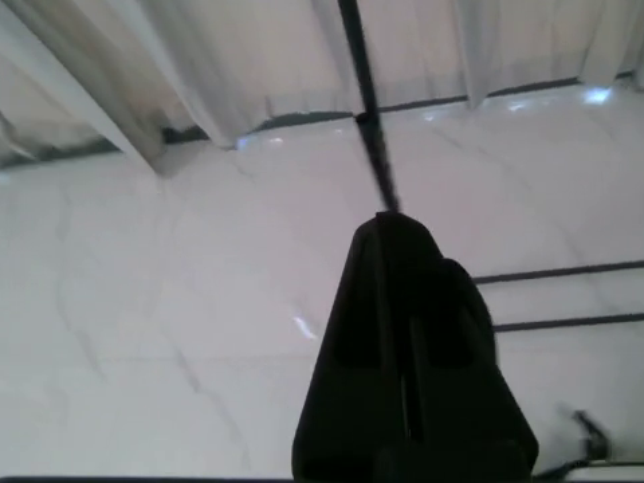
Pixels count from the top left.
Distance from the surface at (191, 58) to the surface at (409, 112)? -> 0.77 meters
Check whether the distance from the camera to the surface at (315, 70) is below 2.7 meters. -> yes
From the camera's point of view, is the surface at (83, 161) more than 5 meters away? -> no
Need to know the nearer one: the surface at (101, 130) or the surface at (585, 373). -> the surface at (585, 373)
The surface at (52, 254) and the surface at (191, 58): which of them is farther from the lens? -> the surface at (52, 254)
